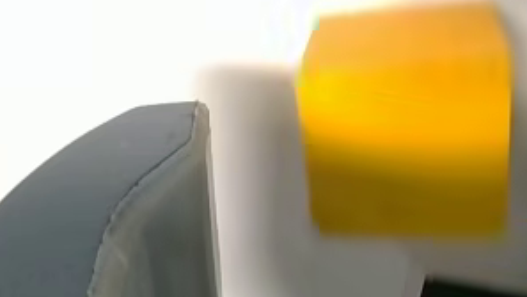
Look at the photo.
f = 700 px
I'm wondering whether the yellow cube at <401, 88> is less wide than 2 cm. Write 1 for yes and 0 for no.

0

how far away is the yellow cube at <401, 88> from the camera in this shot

5.3 in

